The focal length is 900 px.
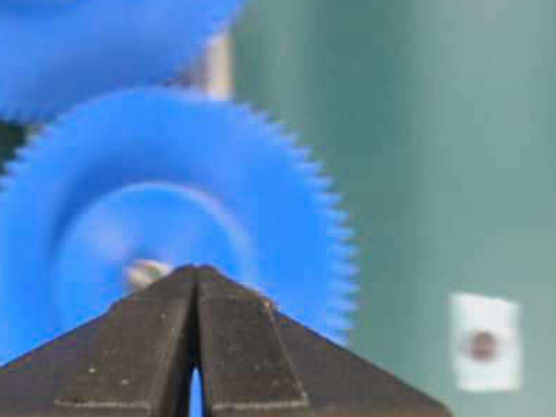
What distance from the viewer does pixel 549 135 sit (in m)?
0.33

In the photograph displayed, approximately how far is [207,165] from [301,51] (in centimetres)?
8.5

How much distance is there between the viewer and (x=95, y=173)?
26.1cm

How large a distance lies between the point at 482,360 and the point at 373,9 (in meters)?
0.13

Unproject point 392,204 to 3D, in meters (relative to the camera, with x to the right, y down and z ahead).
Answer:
(0.041, -0.001, 0.325)

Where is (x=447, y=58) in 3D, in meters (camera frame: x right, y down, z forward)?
(0.060, -0.053, 0.327)

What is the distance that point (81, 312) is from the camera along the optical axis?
256 millimetres

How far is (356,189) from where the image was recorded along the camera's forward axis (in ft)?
1.07

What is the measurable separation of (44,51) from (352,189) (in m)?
0.12

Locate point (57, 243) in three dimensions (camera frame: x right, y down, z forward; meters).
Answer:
(-0.065, 0.010, 0.261)

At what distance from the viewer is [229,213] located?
25.9 centimetres

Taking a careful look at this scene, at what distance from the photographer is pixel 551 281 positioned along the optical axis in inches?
12.79

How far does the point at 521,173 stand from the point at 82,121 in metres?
0.16

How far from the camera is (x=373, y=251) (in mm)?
325

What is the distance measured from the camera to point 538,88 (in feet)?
1.07

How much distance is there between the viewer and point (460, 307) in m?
0.32

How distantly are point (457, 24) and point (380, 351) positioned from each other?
119 mm
